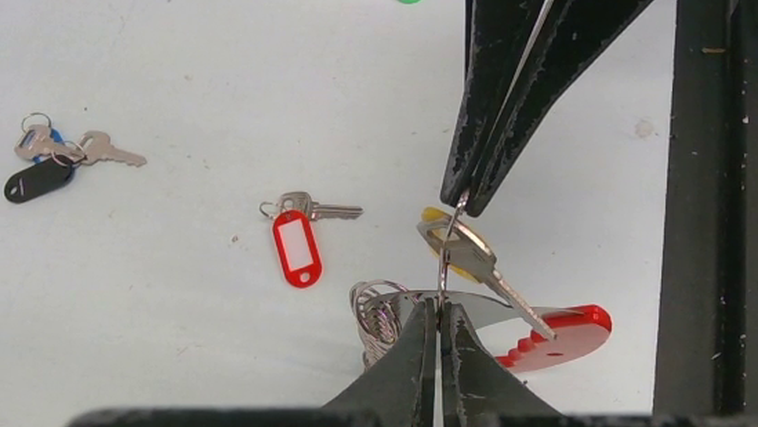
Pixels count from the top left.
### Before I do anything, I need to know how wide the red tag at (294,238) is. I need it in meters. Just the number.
0.022

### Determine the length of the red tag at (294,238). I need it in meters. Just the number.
0.048

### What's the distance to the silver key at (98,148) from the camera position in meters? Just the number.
0.358

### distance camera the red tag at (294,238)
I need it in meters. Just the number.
0.317

